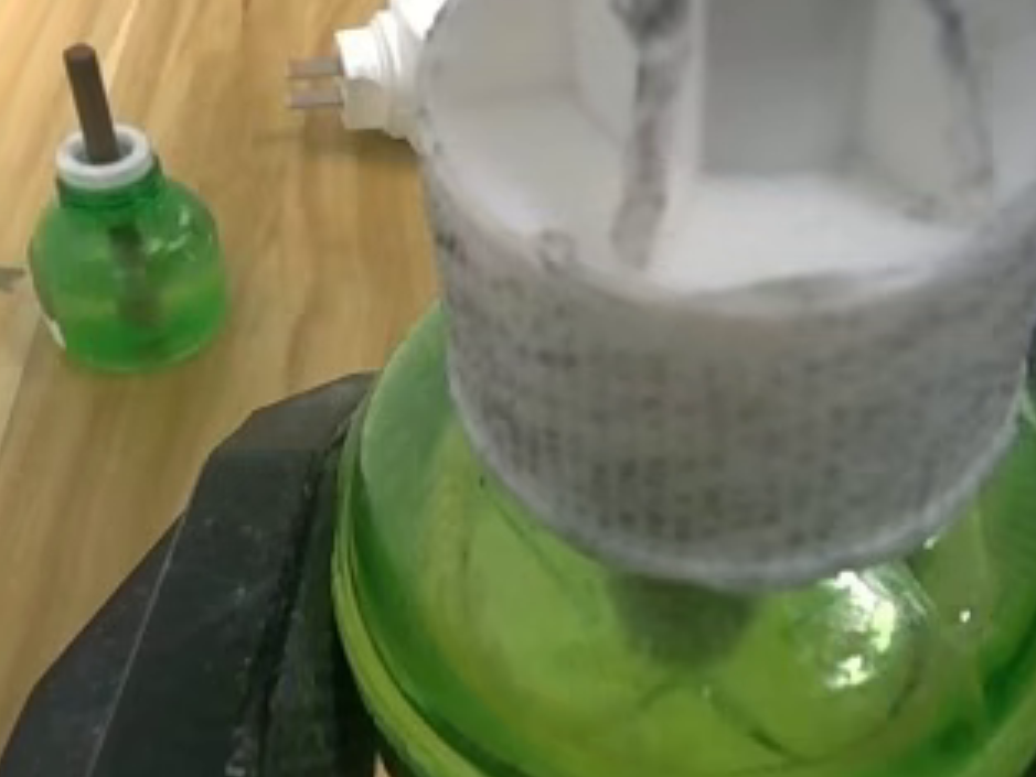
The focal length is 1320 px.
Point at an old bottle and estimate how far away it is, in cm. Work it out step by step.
Location: (130, 259)
Edges: (40, 220), (193, 193)
Span in the image = sqrt((193 - 40)**2 + (220 - 193)**2) = 155 px
True span ~ 3.5 cm
Distance = focal length * true span / span in the image = 1320 * 3.5 / 155 = 29.8 cm
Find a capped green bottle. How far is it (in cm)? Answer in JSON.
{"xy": [709, 662], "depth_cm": 6.1}
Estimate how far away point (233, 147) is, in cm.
40.1
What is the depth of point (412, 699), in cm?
6.5
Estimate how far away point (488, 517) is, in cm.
6.3
